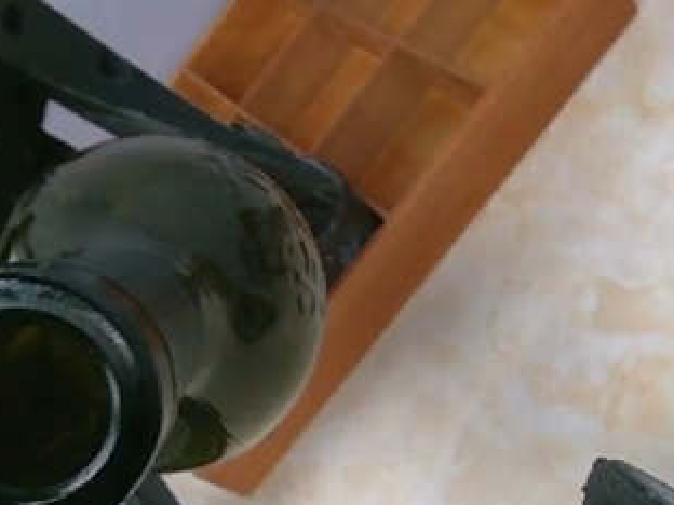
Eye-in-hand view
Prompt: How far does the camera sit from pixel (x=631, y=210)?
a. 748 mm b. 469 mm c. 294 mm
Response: b. 469 mm

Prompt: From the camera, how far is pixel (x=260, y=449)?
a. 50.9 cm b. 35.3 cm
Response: a. 50.9 cm

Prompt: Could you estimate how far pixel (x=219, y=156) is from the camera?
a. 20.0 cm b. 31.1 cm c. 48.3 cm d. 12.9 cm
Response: a. 20.0 cm

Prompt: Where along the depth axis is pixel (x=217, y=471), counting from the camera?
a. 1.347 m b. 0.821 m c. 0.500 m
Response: c. 0.500 m

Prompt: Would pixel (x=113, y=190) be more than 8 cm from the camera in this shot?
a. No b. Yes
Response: b. Yes

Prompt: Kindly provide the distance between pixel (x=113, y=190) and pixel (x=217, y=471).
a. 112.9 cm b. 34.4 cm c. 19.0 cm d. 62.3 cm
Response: b. 34.4 cm

